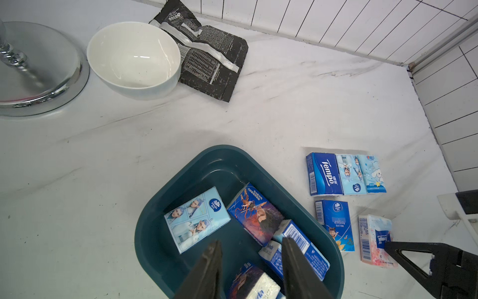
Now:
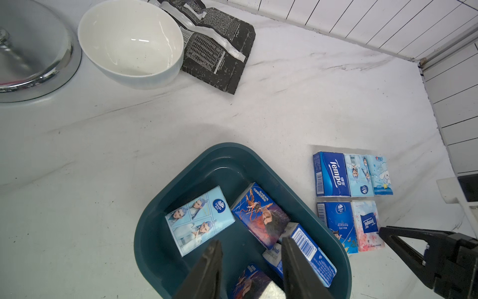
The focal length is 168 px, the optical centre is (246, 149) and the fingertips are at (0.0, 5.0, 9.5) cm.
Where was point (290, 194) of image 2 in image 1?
[283, 193]
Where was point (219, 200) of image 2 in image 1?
[215, 200]
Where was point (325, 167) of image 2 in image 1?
[317, 167]
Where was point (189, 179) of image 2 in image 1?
[186, 181]
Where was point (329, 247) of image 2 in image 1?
[322, 243]
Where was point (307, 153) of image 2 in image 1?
[300, 155]
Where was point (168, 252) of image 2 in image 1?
[167, 250]
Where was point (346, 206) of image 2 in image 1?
[343, 205]
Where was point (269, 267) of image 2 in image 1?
[263, 263]
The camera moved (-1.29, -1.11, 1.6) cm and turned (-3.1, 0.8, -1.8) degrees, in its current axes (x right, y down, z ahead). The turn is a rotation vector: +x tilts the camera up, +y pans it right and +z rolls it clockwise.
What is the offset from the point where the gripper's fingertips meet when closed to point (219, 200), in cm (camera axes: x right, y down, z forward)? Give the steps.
Same point in image 1: (215, 200)
Lens distortion: small
With the camera's turn undone = (215, 200) rotated by (3.1, -0.8, 1.8) degrees = (212, 189)
Parallax in y = 189 − 200 = -11 px
Pixels from centre = 189 − 149 = 40 px
Depth = (focal length × move down − pixels from centre × move ahead) ÷ parallax = (168 × (-1.11) − 40 × 1.6) ÷ (-11) = (-186.48 − 64) ÷ (-11) = -250.48 ÷ (-11) = 22.8 cm
Right of the camera ≈ -3.7 cm
Down from the camera ≈ 6.4 cm
Offset = (right, down, depth) − fingertips = (-3.7, 6.4, 22.8) − (0.0, 5.0, 9.5) = (-3.7, 1.4, 13.3) cm
Is that point where the fingertips would close? no
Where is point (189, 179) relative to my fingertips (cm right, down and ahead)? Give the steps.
Same point in image 1: (186, 181)
Lens distortion: small
With the camera's turn undone = (186, 181) rotated by (3.1, -0.8, 1.8) degrees = (183, 170)
Parallax in y = 170 − 179 = -9 px, too small to triangulate
Estimated depth ≈ 21.8 cm
Right of the camera ≈ -7.5 cm
Down from the camera ≈ 3.6 cm
Offset = (right, down, depth) − fingertips = (-7.5, 3.6, 21.8) − (0.0, 5.0, 9.5) = (-7.5, -1.4, 12.3) cm
Is that point where the fingertips would close? no
